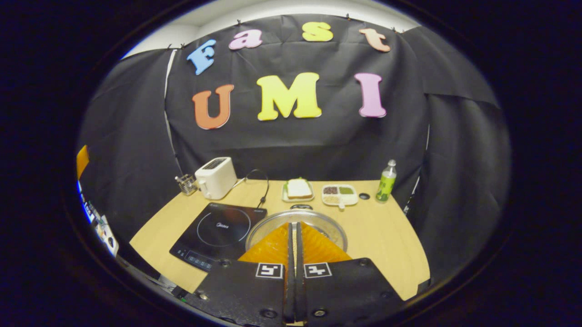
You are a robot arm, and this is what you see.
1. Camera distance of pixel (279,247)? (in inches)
~3.7 inches
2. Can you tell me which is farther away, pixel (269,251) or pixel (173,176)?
pixel (173,176)
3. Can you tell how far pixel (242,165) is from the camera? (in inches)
~35.9 inches
